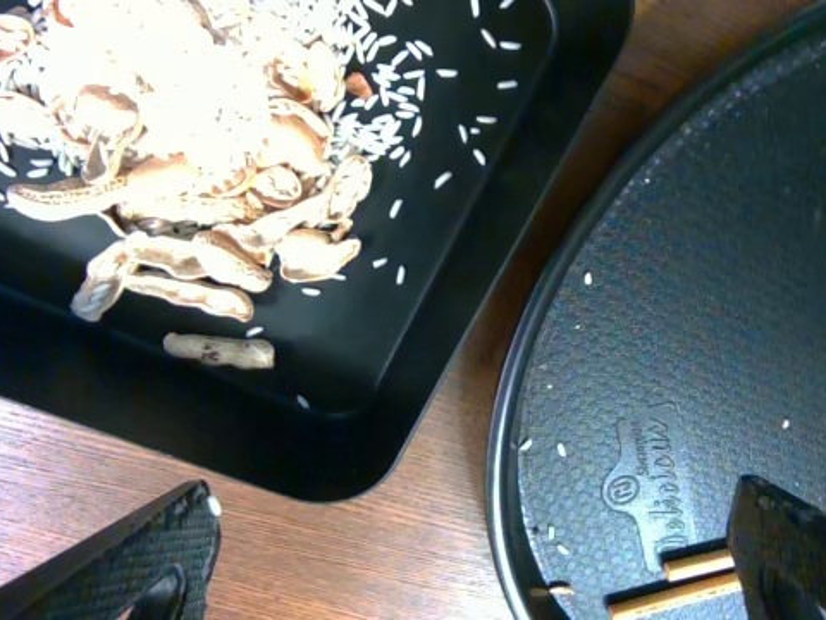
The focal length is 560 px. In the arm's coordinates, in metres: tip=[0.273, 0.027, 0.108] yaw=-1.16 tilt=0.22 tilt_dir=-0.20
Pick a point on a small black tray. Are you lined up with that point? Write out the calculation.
Small black tray: at (363, 338)
Where the gripper would land: (437, 335)
Gap right in the picture ≈ -0.027 m
Gap up in the picture ≈ -0.009 m
Picture right, in the arm's axes = (cos(yaw), sin(yaw)) = (cos(-1.16), sin(-1.16)) = (0.399, -0.917)
Picture up, in the arm's axes = (-sin(yaw), cos(yaw)) = (0.917, 0.399)
Move = gap right × picture right + gap up × picture up = -0.027 × (0.399, -0.917) + (-0.009) × (0.917, 0.399) = (-0.019, 0.021) m
Goal = tip + move = (0.273, 0.027) + (-0.019, 0.021) = (0.254, 0.048) m
Distance to move = √((-0.019)² + 0.021²) = 0.028 m
Lined up (within 0.02 m)? 0.028 ≥ 0.02, so no
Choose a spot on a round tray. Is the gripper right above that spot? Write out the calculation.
Round tray: at (680, 386)
Where the gripper would land: (437, 335)
Gap right in the picture ≈ 0.102 m
Gap up in the picture ≈ -0.034 m
Picture right, in the arm's axes = (cos(yaw), sin(yaw)) = (cos(-1.16), sin(-1.16)) = (0.399, -0.917)
Picture up, in the arm's axes = (-sin(yaw), cos(yaw)) = (0.917, 0.399)
Move = gap right × picture right + gap up × picture up = 0.102 × (0.399, -0.917) + (-0.034) × (0.917, 0.399) = (0.010, -0.107) m
Goal = tip + move = (0.273, 0.027) + (0.010, -0.107) = (0.283, -0.080) m
Distance to move = √(0.010² + (-0.107)²) = 0.107 m
Lined up (within 0.02 m)? 0.107 ≥ 0.02, so no
